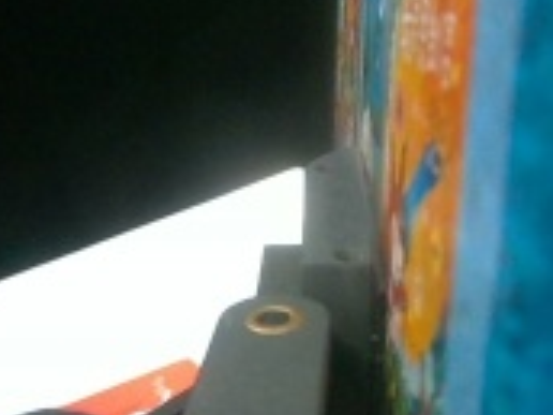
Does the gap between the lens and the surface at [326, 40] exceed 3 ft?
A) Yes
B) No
A
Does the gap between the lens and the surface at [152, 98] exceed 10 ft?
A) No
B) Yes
A
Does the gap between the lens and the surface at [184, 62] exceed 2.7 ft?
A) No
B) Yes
B
